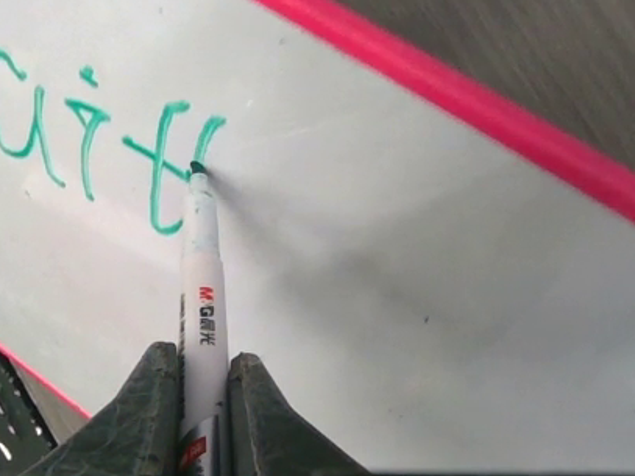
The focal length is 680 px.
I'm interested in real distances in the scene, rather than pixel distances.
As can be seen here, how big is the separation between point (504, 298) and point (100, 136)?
11.7cm

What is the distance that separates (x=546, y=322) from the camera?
14.4cm

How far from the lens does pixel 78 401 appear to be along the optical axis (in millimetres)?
358

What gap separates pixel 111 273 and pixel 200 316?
0.12 meters

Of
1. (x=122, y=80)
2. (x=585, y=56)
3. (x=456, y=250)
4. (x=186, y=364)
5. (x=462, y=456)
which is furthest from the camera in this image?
(x=585, y=56)

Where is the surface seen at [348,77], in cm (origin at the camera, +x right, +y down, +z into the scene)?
(0.5, -3.0, 13.2)

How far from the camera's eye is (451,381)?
172 mm

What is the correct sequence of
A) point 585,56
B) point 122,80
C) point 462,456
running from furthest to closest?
point 585,56 → point 462,456 → point 122,80

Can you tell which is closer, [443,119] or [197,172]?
[443,119]

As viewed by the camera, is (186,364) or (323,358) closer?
(186,364)

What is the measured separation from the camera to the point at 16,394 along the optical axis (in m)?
0.40

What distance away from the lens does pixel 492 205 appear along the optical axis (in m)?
0.13

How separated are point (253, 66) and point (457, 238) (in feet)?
0.18

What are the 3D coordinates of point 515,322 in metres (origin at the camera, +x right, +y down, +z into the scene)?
(0.041, 0.018, 0.148)

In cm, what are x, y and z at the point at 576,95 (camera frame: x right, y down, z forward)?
(12.3, -6.7, 35.0)

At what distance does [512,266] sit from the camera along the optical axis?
139mm

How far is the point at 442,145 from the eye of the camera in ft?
0.43

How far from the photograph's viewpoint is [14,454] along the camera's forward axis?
401mm

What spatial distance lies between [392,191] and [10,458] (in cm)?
36.6

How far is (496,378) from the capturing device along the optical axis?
0.16 m

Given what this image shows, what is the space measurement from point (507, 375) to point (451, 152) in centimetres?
5.8

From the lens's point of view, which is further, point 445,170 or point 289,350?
point 289,350

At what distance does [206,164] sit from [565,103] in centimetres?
23.6
